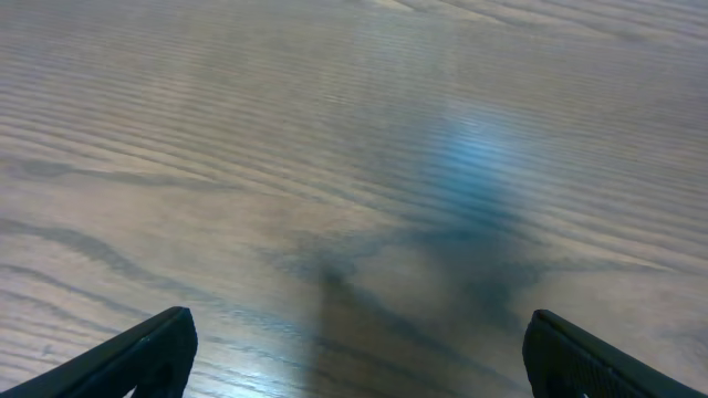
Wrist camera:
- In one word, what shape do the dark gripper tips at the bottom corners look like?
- Pointed
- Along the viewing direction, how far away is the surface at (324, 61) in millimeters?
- 269 mm
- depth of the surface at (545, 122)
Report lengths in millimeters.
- 242 mm
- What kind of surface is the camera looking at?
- A brown wood-grain surface
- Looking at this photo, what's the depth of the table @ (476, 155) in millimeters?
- 232 mm
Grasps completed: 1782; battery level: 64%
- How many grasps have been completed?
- 1782 grasps
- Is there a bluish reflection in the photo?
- Yes, there is a faint bluish reflection right of the middle.
